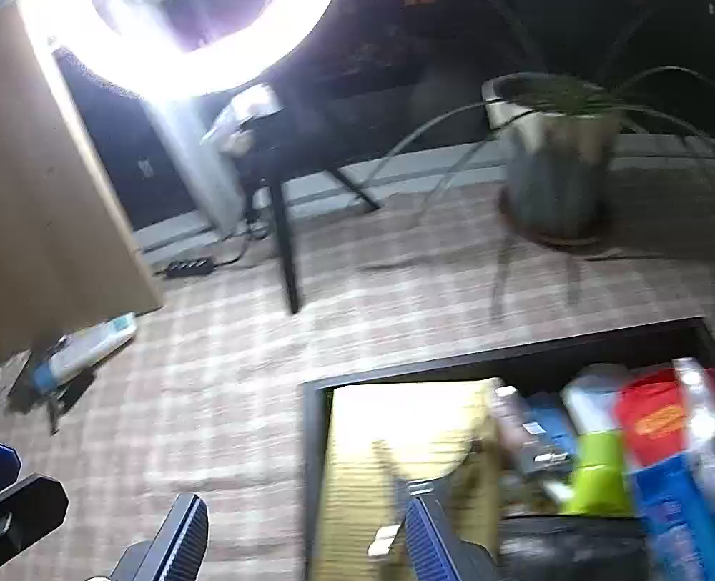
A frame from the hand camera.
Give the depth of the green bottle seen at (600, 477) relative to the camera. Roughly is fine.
7 inches

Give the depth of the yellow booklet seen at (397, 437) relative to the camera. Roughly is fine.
9 inches

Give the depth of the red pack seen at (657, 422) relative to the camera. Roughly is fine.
8 inches

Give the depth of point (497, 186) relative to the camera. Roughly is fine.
20 inches

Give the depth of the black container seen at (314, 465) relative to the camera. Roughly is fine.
10 inches

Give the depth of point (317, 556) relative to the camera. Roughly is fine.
8 inches

